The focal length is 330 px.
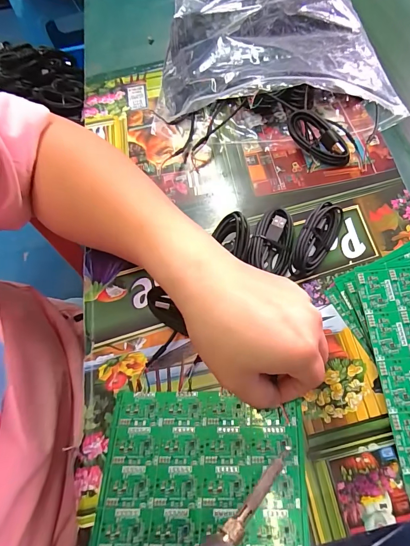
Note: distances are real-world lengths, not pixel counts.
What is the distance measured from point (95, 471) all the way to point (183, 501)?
7.0 centimetres

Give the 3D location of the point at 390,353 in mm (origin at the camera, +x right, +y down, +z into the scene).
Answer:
(136, 56, 221)

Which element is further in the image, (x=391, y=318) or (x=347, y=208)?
(x=347, y=208)

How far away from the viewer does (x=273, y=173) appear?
0.34 metres

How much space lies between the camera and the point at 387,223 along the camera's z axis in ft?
0.95

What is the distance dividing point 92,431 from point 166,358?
0.241ft

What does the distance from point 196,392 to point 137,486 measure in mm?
72

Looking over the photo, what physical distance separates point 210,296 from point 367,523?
0.610 ft

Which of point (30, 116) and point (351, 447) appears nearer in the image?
point (351, 447)

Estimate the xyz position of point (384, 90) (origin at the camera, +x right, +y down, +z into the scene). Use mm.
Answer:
(190, -193, 305)

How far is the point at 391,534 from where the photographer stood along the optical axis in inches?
8.32

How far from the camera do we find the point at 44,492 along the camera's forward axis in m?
0.27

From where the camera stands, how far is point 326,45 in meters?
0.33

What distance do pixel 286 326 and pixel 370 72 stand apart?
29.4 centimetres

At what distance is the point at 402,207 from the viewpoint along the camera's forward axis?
0.956 ft

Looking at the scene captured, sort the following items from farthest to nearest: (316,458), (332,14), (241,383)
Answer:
(332,14) → (316,458) → (241,383)

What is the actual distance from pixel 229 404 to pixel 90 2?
2.033ft

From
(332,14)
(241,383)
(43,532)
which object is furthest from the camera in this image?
(332,14)

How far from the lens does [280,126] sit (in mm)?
361

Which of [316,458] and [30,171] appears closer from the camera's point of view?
[316,458]

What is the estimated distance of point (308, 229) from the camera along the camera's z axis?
27.8 centimetres

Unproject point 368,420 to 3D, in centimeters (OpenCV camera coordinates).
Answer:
(12.6, 10.9, 23.8)

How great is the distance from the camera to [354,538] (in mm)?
216
